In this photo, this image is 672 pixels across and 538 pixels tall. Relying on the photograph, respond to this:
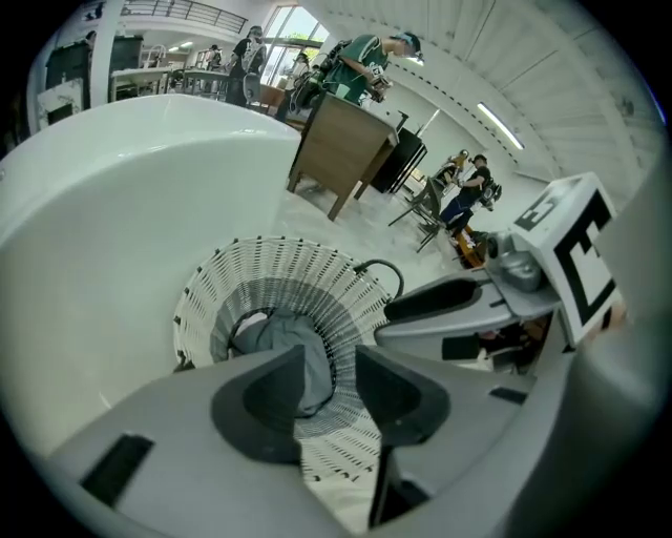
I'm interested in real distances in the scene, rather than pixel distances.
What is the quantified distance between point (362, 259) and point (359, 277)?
2.473 ft

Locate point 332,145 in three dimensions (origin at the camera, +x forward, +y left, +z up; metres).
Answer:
(0.831, 0.006, 0.758)

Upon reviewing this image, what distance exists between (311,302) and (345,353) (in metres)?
0.179

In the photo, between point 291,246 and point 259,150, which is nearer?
point 259,150

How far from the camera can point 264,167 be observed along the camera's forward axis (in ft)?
0.688

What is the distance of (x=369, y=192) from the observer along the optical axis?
6.643 ft

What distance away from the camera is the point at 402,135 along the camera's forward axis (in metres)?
1.777

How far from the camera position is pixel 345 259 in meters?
0.350

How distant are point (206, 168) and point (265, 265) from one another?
0.240 meters

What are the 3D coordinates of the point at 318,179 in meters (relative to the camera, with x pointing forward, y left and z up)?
(0.983, 0.099, 0.603)

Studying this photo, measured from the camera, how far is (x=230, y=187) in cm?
17.4

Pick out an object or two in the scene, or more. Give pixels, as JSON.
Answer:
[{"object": "cloth", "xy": [275, 342]}]

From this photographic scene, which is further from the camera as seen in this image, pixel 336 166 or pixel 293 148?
pixel 336 166

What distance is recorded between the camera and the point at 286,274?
38.9 cm

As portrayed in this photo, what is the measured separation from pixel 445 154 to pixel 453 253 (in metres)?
2.952

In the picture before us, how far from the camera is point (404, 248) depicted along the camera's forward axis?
152.7 cm

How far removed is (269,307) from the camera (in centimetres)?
45.0
